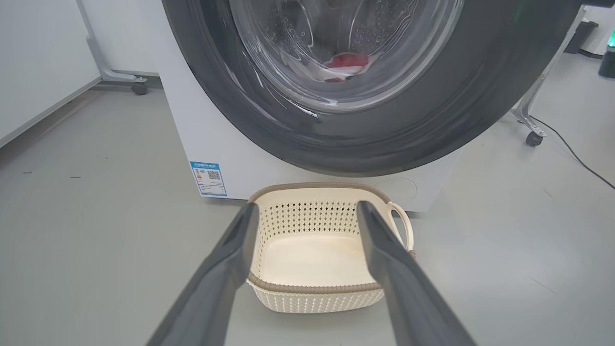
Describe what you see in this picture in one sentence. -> A cream plastic basket with small holes sits on a grey floor in front of a white front-loading washing machine with a dark round door, with two dark gripper fingers in the foreground.
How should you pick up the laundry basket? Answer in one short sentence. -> Grip it firmly by its rim or a handle and keep it level as you lift.
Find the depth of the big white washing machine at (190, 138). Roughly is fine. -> As far as I can tell, the big white washing machine at (190, 138) is 0.51 m from the camera.
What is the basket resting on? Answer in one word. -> Floor
